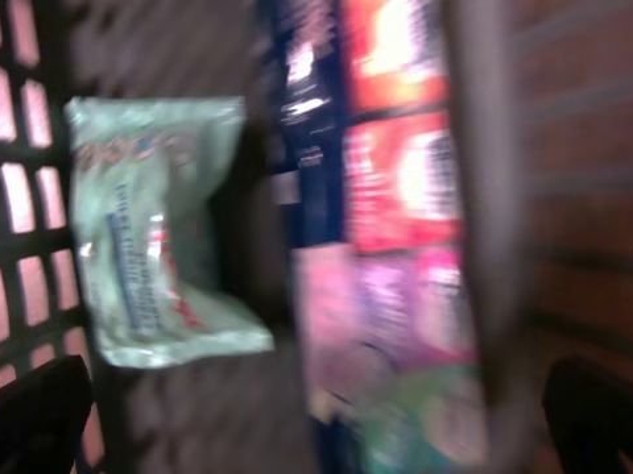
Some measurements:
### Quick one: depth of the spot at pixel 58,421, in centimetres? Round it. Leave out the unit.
9

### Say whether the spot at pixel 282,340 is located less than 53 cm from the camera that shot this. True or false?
true

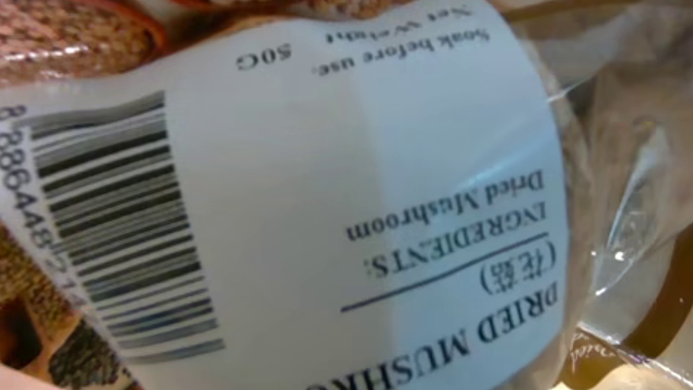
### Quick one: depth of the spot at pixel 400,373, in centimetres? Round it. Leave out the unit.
6

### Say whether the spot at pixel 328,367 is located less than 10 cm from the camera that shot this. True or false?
true

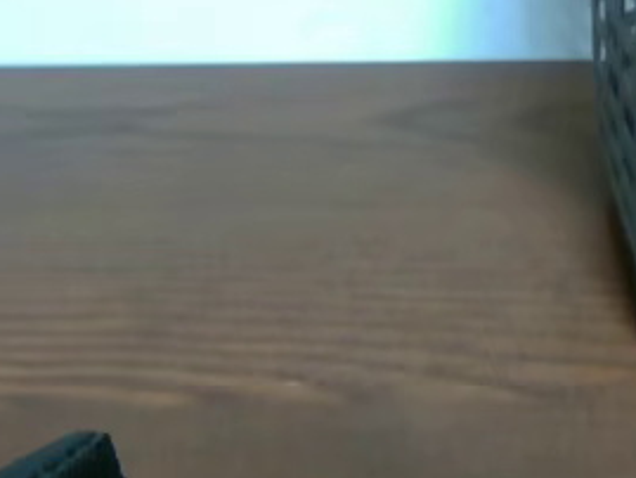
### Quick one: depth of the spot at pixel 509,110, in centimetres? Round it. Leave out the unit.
52

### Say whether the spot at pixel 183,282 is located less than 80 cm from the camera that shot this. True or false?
true

